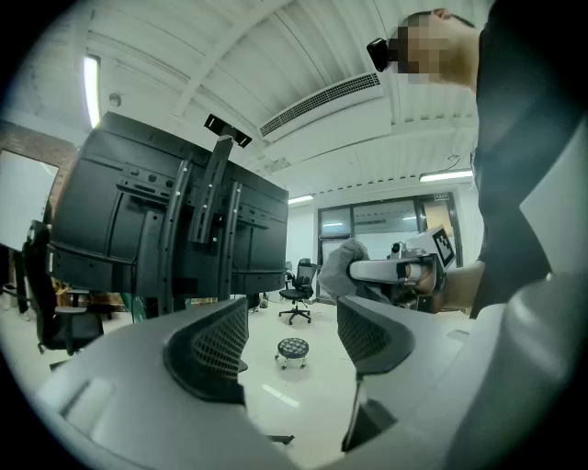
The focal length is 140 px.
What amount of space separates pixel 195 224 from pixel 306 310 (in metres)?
2.883

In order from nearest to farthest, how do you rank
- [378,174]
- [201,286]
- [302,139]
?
[201,286], [302,139], [378,174]

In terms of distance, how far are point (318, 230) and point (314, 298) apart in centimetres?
194.4

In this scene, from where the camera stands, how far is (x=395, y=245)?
8.56 inches

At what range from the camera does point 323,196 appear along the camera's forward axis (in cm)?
382.0

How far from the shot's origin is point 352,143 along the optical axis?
63.31 inches

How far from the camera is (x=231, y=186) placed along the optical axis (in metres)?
0.545

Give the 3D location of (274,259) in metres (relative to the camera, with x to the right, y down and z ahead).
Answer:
(-0.122, 0.168, 0.840)

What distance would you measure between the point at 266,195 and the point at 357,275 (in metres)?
0.790

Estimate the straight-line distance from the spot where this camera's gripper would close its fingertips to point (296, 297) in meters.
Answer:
2.657

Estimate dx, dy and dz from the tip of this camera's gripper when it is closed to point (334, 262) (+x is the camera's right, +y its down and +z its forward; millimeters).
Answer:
(44, -15, 62)

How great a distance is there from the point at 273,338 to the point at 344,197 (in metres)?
3.554

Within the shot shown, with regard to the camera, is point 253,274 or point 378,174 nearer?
point 253,274

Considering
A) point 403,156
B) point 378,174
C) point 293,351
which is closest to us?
point 293,351

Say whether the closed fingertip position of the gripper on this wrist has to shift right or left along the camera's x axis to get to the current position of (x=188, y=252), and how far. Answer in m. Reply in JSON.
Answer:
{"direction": "left", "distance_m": 0.418}

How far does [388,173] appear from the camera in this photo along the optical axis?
2513mm

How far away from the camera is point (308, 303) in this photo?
3.426 m

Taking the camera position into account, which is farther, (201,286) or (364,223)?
(364,223)

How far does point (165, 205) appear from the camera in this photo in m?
0.383

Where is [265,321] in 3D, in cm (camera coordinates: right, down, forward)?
(-54.2, 168.7, 231.1)

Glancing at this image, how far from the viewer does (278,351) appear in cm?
121.1

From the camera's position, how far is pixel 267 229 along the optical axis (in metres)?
0.827

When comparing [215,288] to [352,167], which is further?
[352,167]

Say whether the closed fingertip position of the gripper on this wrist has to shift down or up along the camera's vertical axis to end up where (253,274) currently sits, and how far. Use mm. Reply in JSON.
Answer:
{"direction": "down", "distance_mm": 165}

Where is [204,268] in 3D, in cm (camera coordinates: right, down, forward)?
(-36.7, 14.9, 50.2)

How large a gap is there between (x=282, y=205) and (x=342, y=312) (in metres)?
0.923

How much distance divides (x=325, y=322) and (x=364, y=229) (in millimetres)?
2457
